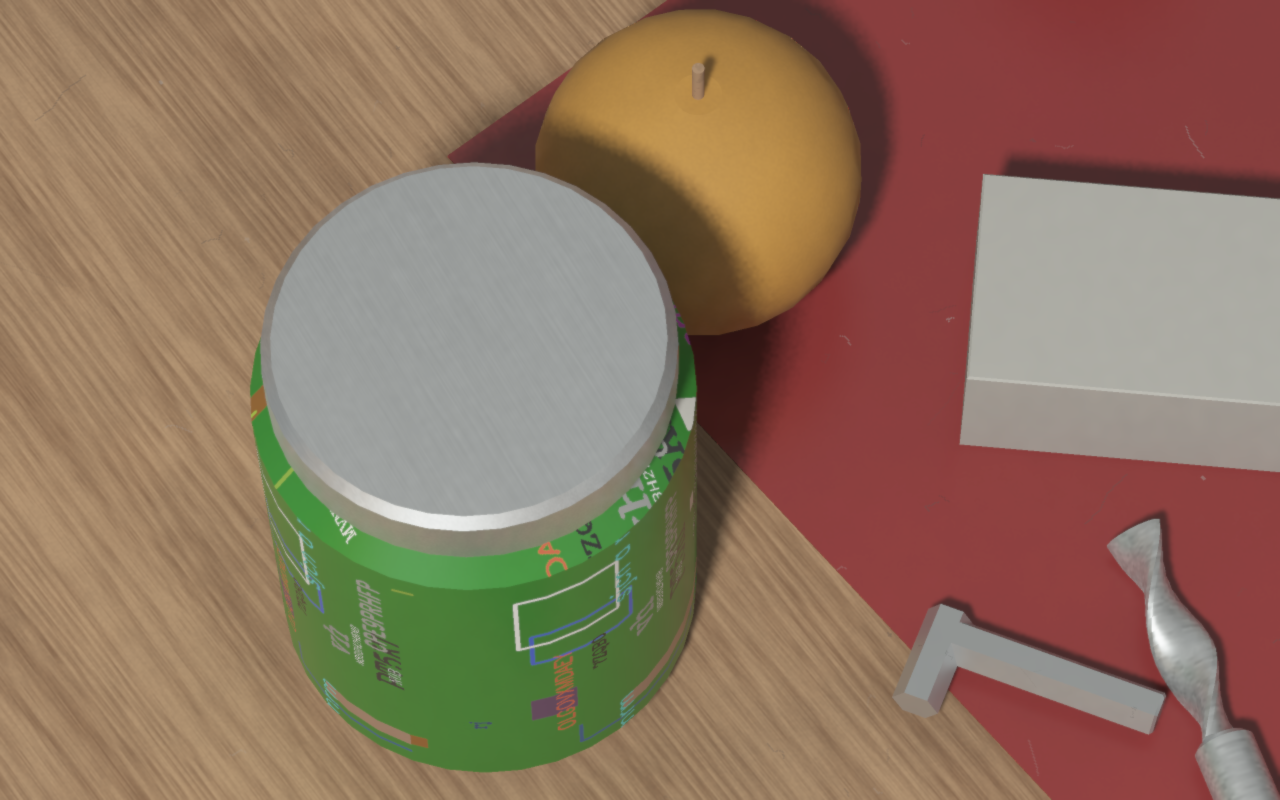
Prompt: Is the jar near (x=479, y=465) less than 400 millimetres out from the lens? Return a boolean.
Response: false

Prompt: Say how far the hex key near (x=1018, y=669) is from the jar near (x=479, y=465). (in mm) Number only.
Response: 148

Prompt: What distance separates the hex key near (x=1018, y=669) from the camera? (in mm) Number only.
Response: 983

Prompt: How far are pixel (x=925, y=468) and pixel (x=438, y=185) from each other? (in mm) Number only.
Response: 148

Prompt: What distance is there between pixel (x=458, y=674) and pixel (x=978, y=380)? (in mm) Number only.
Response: 131

